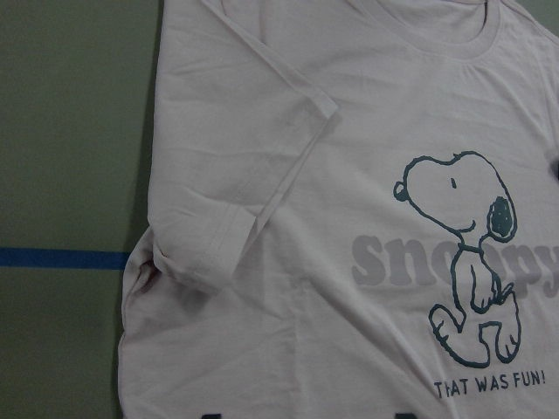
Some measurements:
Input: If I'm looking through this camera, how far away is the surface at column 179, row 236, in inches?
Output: 9.0 inches
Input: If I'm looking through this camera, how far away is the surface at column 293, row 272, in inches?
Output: 10.4 inches
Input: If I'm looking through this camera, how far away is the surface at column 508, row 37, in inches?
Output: 16.2 inches
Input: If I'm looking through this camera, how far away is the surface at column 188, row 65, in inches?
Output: 10.9 inches
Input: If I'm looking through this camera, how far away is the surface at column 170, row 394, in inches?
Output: 8.7 inches
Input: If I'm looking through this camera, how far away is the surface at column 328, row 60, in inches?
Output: 12.6 inches
